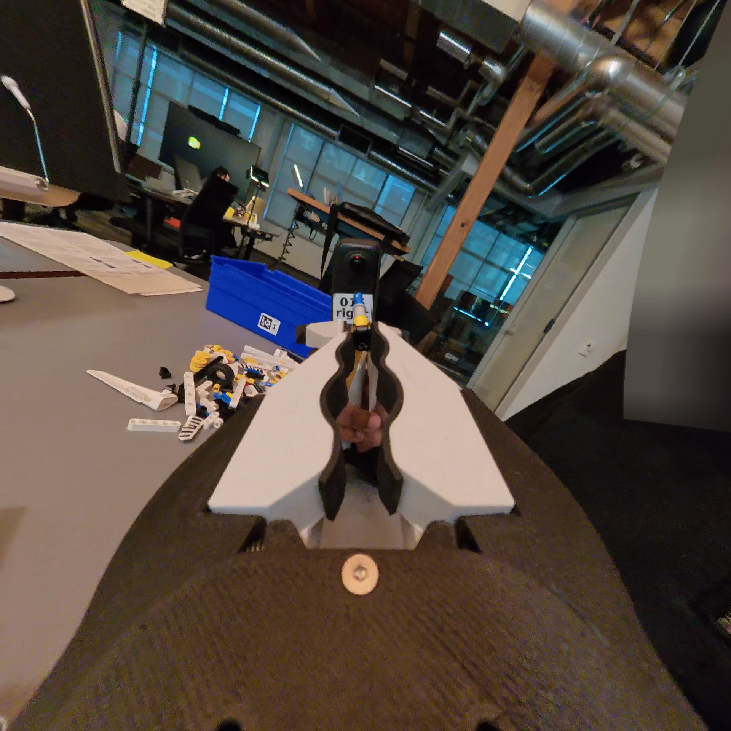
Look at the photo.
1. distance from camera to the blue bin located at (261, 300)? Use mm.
574 mm
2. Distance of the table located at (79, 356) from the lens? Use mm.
324 mm
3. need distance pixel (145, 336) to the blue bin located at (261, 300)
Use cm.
21 cm
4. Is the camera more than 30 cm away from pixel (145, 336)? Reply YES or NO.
YES
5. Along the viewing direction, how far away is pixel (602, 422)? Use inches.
11 in
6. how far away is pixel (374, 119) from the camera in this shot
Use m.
4.60 m
